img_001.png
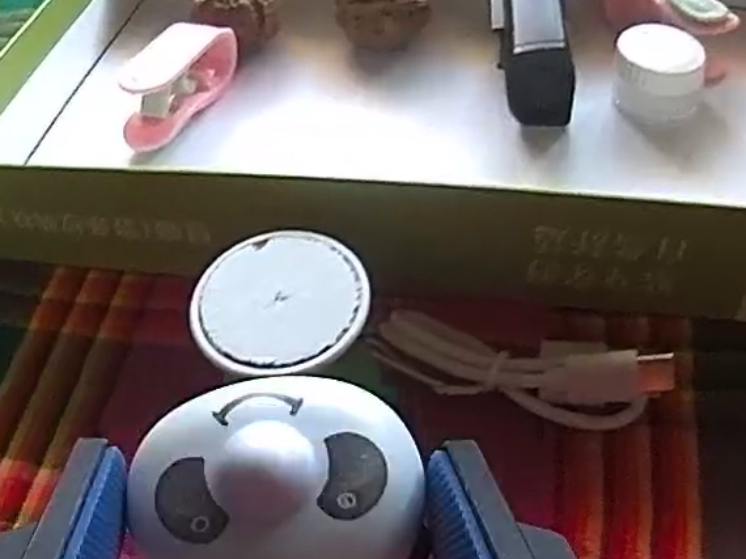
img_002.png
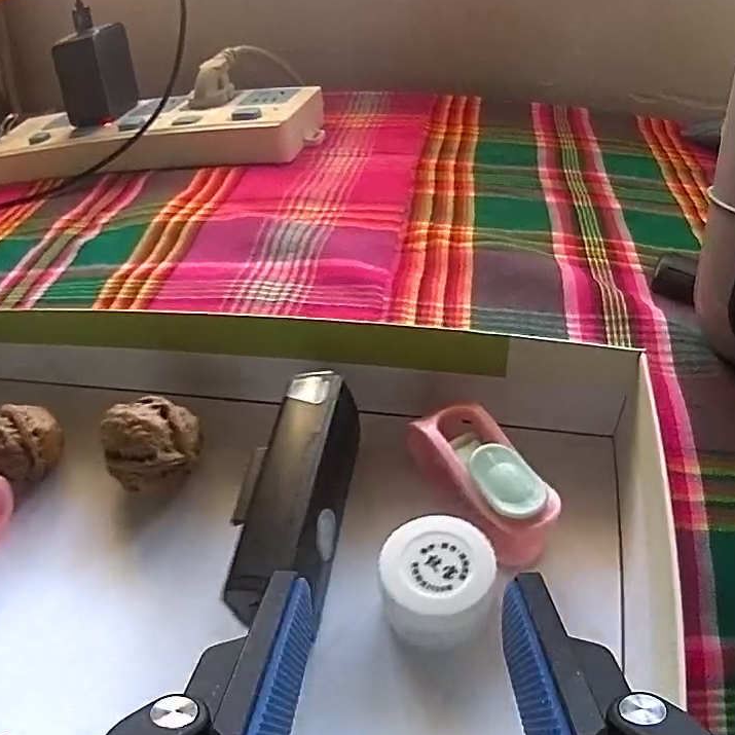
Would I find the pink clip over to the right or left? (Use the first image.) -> left
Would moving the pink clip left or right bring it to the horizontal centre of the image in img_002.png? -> left
